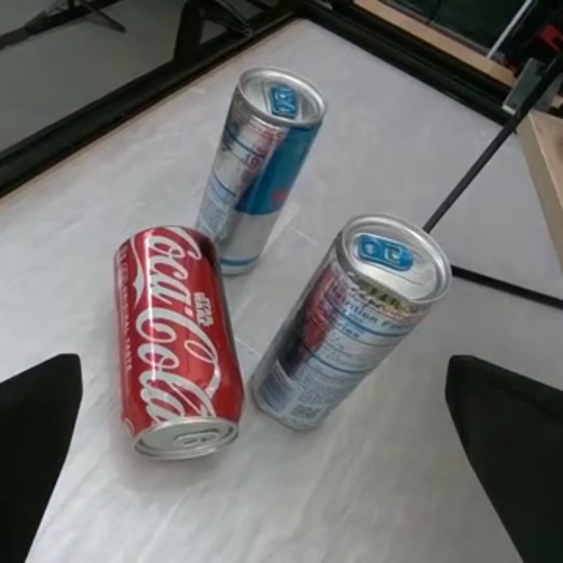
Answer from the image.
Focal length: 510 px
**Question:** Along the image's horizontal axis, which side of the red can near column 180, row 372 do the jaws fall on?
**Answer:** Right

**Question:** After the gripper moves 20 centimeters in its pointing direction, are the fingertips beyond the point level with the red can near column 180, row 372?
**Answer:** Yes

